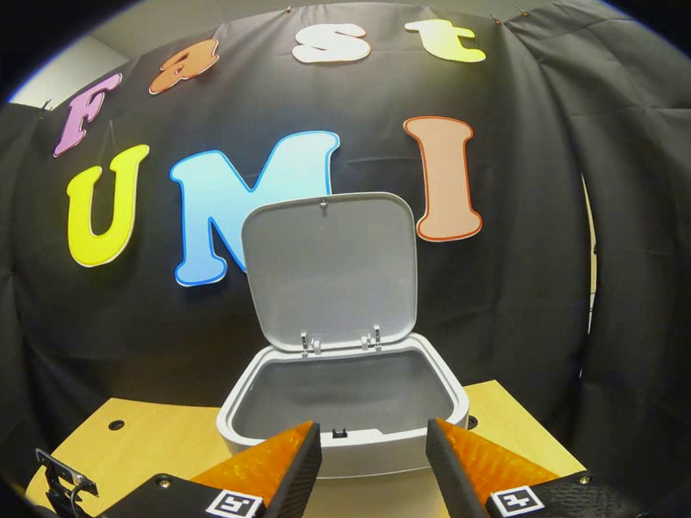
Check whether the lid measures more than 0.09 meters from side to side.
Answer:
Yes.
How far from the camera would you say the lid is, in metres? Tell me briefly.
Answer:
The camera depth at the lid is 0.292 meters.
